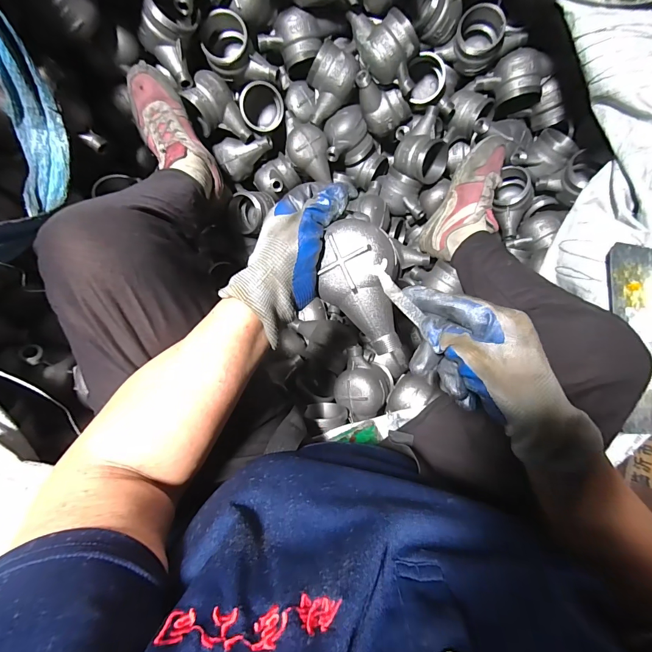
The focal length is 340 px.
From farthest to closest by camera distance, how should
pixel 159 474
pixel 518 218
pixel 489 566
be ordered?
pixel 518 218
pixel 159 474
pixel 489 566

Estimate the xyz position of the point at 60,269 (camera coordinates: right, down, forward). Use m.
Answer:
(-0.200, -0.042, 0.257)

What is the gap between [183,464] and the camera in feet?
0.85

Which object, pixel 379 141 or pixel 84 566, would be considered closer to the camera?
pixel 84 566

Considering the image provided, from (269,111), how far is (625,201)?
0.61 meters

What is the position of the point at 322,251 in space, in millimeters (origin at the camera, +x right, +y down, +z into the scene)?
(-3, -65, 299)

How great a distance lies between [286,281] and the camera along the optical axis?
0.916 ft

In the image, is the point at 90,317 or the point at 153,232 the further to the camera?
the point at 153,232

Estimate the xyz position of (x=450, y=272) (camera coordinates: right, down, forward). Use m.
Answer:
(0.224, -0.096, 0.615)

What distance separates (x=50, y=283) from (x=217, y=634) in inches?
10.34

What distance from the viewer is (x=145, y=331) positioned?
27.9cm

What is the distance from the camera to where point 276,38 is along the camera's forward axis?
58.3 centimetres

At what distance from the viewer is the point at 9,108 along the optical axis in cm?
37.5

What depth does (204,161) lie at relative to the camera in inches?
21.85

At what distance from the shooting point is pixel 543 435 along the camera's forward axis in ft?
0.80

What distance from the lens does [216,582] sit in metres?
0.14

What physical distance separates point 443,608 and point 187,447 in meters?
0.19

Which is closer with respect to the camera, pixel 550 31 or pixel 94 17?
pixel 94 17

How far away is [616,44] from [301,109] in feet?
1.56

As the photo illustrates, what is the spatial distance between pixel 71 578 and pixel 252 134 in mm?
691

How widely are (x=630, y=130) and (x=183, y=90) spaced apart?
0.65 metres

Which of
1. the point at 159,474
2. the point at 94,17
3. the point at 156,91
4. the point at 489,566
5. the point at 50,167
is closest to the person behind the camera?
the point at 489,566

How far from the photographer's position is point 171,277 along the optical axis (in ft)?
0.97
